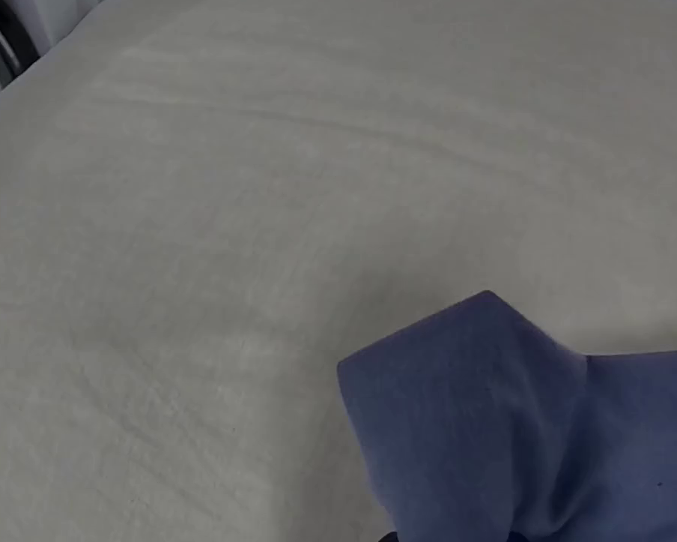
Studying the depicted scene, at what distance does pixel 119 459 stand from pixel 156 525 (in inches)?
1.36

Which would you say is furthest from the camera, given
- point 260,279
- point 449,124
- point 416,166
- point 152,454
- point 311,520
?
point 449,124

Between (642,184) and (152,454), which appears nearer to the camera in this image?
(152,454)

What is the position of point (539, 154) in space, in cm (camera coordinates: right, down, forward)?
(11.8, -7.6, 23.7)

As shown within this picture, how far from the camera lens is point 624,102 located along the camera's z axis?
27.3 centimetres

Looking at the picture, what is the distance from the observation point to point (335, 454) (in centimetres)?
15.6

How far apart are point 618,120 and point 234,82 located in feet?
0.931

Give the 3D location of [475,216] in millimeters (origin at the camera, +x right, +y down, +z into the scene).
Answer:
(70, -30, 213)

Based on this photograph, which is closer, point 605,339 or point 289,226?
point 605,339

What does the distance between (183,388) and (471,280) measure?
0.140 metres

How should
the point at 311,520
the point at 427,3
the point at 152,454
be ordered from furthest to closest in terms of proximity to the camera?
the point at 427,3
the point at 152,454
the point at 311,520

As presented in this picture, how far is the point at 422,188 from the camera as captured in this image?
0.740 ft

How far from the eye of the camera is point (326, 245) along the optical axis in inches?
8.27

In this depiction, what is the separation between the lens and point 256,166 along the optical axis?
24.7 cm

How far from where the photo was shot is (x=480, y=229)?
0.681 feet

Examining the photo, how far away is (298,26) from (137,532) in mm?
381

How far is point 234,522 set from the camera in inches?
5.73

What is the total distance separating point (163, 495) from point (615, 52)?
49.0 centimetres

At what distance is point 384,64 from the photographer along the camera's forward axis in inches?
11.81

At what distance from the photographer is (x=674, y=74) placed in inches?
12.34

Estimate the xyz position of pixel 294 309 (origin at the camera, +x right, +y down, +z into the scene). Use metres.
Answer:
(-0.020, 0.017, 0.193)

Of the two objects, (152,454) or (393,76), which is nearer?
(152,454)

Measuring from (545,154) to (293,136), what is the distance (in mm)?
154
